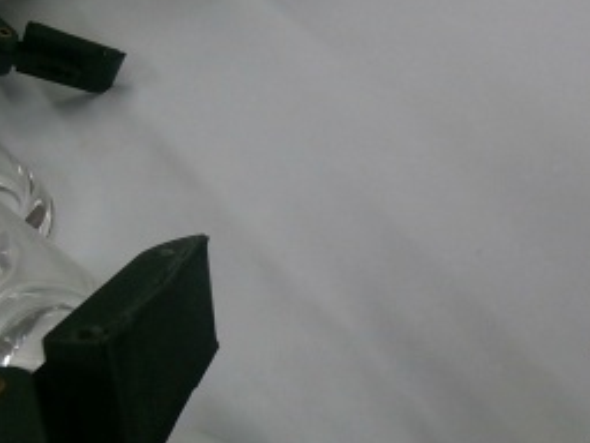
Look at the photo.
Input: Compute the norm of the vector from the surface at (505, 319) to the surface at (199, 201). No need to be exact. Tell me briefly.
Output: It comes to 13 cm.
Input: Which has the lower depth value, the surface at (482, 409) or the surface at (213, 183)? Tell me briefly.
Output: The surface at (482, 409) is closer.
Input: Measure how far the surface at (510, 125) and the surface at (482, 409) are from each other. No need to be exact. Tell me briefly.
Output: roughly 12 cm
Input: Estimate the true distance between the surface at (213, 183) and the surface at (273, 238). No need to be exact. Tell me briefly.
Output: I'd say 4 cm.
Input: Of the two, the surface at (67, 370) and the surface at (273, 238), which is closest to the camera? Tell me briefly.
Output: Should be the surface at (67, 370).
